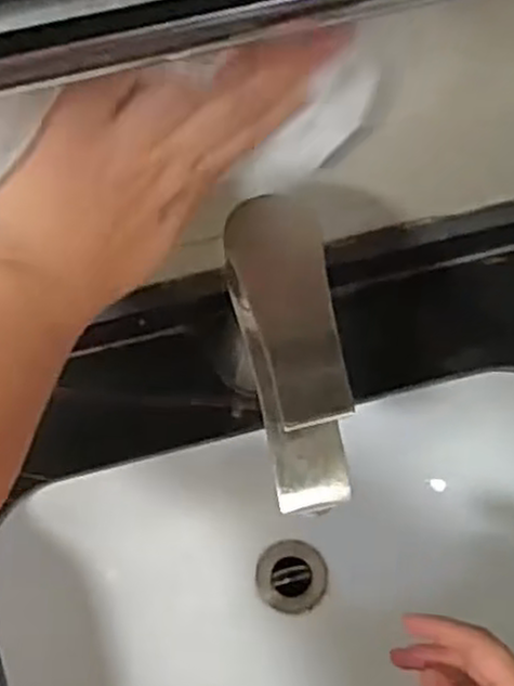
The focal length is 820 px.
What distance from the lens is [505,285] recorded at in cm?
61.2

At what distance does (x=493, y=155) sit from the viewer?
62.9 centimetres

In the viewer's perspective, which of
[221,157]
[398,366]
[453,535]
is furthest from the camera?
[453,535]

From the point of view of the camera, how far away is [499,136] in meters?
0.622

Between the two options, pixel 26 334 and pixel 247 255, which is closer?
pixel 26 334

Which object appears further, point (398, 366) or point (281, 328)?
point (398, 366)

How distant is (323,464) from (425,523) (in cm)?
28.9

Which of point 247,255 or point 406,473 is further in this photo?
point 406,473

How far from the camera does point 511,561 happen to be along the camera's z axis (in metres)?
0.625

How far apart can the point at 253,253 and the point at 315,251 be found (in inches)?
1.12

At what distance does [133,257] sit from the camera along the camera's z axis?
14.66 inches

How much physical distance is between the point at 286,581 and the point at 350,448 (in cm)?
12.6

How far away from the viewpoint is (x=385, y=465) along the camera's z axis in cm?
68.2

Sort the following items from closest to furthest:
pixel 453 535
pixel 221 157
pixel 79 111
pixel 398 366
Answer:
pixel 79 111 < pixel 221 157 < pixel 398 366 < pixel 453 535

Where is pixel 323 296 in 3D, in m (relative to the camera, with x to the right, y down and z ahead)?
(0.030, -0.019, 0.386)

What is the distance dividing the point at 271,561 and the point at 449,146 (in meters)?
0.352

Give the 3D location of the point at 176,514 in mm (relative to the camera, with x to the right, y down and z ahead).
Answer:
(-66, 141, 663)

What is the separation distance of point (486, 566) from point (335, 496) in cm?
28.3

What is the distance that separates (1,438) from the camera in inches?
12.65

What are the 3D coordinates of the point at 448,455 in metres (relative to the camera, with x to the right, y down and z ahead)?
(0.155, 0.093, 0.662)

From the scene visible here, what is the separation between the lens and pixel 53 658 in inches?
22.85

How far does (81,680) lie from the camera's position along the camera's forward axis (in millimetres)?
588

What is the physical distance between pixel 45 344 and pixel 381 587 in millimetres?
426
